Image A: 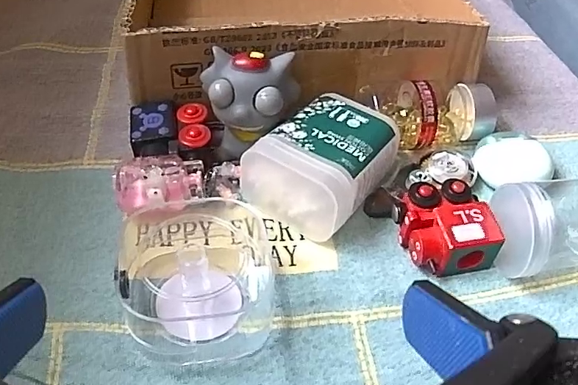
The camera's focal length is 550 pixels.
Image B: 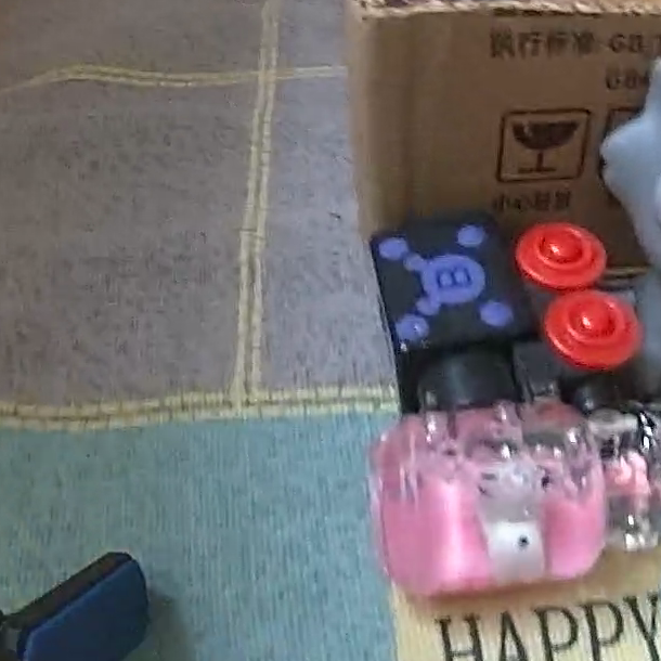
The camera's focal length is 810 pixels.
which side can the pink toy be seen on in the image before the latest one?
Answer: left
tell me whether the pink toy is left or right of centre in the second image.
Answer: right
